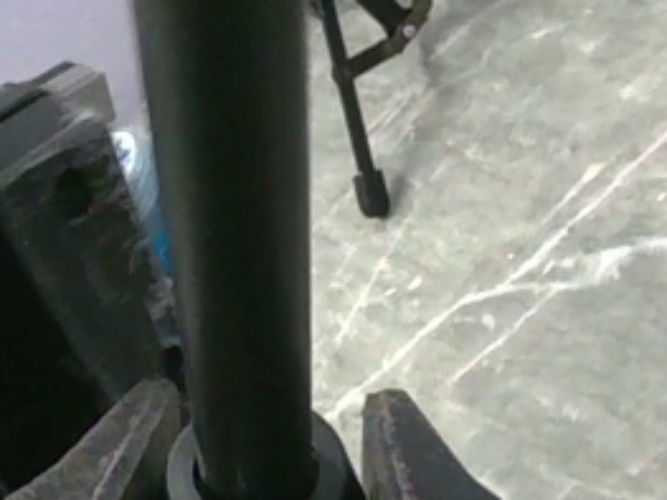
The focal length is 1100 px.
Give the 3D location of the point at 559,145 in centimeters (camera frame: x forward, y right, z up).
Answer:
(46.7, 9.5, 4.4)

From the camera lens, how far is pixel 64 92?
171 mm

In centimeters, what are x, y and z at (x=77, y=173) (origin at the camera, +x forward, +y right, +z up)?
(15.7, -3.7, 1.1)

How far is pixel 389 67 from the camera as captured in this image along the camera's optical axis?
0.569 m

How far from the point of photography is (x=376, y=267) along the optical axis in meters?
0.508

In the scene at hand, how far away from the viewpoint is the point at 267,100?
78 mm

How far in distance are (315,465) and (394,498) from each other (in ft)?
0.042

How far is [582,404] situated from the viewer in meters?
0.403

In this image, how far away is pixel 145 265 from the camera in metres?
0.166

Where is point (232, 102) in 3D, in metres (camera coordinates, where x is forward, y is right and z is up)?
(0.078, -0.007, 0.010)

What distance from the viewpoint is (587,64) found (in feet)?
1.568

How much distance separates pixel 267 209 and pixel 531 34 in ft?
1.462

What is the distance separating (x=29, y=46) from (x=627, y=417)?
0.469 m

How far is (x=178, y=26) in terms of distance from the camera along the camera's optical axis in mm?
74

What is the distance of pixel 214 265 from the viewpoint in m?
0.090

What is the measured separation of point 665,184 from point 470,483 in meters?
0.339

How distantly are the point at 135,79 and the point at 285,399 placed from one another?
0.660 m

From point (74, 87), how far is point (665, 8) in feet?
1.141
